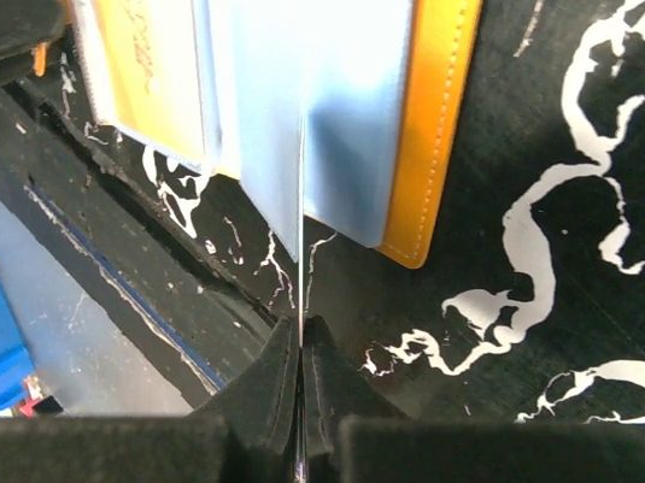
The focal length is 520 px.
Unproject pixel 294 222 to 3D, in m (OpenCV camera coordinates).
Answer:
(-0.009, -0.006, 0.171)

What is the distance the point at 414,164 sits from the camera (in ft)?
0.460

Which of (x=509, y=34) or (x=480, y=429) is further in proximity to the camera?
(x=509, y=34)

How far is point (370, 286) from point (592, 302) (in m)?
0.071

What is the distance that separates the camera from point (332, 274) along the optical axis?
19.1 centimetres

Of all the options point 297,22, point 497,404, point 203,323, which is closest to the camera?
point 297,22

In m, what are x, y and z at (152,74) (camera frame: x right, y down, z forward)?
(-0.059, -0.058, 0.182)

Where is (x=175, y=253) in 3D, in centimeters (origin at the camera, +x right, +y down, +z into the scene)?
(-7.8, 0.6, 27.5)

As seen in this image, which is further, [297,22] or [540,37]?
[297,22]

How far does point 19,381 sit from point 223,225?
1.882 ft

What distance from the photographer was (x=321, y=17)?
132 mm

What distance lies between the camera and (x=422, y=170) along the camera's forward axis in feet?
0.458

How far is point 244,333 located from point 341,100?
0.155 metres

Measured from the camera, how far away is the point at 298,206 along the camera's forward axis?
6.42 inches

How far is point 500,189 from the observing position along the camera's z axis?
0.133 m

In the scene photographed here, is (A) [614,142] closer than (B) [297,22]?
Yes

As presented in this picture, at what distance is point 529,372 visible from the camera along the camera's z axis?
0.504 feet

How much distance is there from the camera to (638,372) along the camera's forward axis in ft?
0.432

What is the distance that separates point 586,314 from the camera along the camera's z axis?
13.4 cm

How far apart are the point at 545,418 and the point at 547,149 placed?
84 millimetres

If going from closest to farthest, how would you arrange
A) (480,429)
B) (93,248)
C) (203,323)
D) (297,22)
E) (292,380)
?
(480,429) → (292,380) → (297,22) → (203,323) → (93,248)

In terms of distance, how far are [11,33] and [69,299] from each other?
0.296m
